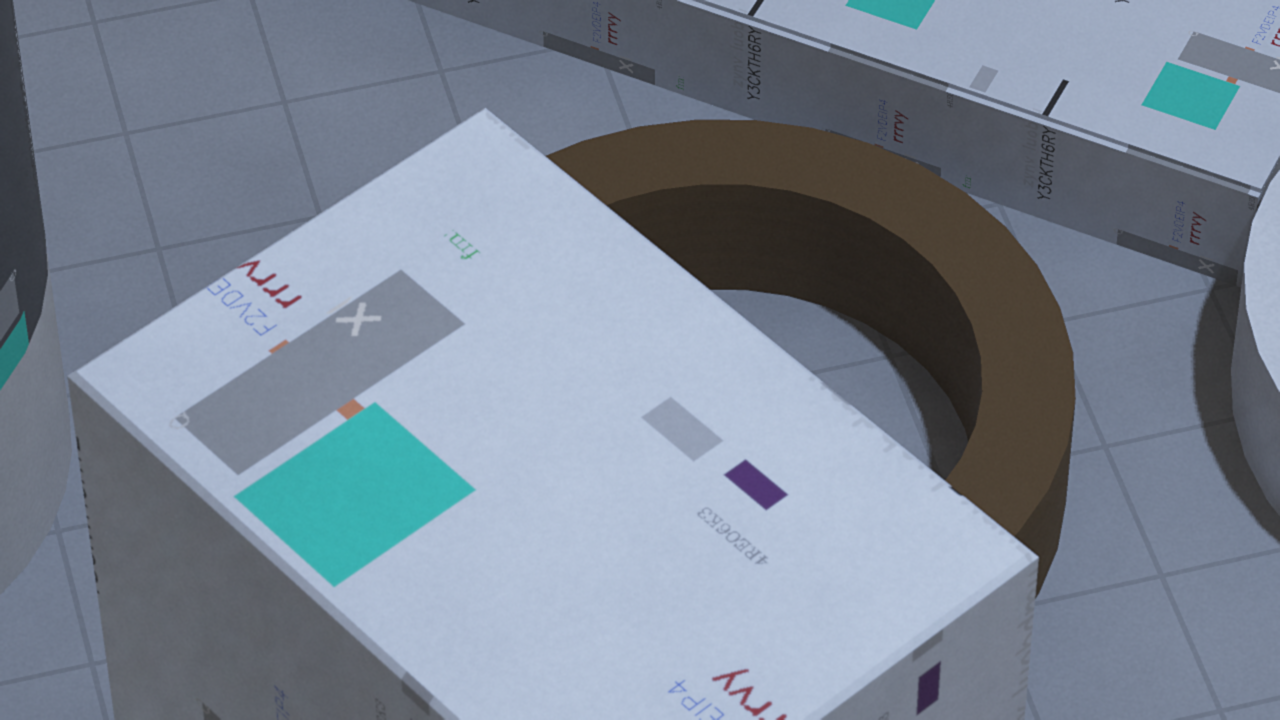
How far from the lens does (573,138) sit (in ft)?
2.650

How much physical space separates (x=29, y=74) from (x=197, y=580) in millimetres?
262

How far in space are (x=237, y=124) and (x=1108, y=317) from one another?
0.143 metres

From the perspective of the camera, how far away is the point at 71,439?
0.767 m

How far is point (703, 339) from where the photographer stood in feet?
1.870

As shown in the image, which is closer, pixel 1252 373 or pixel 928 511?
pixel 928 511

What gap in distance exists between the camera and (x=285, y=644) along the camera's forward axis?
0.560m

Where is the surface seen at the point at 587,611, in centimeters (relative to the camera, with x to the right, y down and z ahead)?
(-0.6, 2.7, 54.4)

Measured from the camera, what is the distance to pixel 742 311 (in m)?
0.783

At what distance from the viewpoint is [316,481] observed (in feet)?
1.825

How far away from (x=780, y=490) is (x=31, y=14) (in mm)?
303

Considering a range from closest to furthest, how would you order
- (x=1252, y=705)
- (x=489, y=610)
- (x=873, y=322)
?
(x=489, y=610) < (x=1252, y=705) < (x=873, y=322)

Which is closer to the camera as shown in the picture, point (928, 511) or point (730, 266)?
point (928, 511)

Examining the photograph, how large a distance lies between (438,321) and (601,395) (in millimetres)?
22

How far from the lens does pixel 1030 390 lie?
0.741 meters

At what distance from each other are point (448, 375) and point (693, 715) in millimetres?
55

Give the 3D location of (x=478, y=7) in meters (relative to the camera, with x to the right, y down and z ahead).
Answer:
(-0.026, -0.057, 0.822)

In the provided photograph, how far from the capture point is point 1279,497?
2.472 feet

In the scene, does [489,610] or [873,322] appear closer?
[489,610]

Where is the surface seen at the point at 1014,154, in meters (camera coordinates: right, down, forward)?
(0.058, -0.032, 0.788)

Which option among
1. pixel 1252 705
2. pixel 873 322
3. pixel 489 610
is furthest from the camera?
pixel 873 322

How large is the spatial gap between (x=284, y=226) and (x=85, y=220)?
3.1 cm

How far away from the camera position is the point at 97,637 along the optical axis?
74.2cm
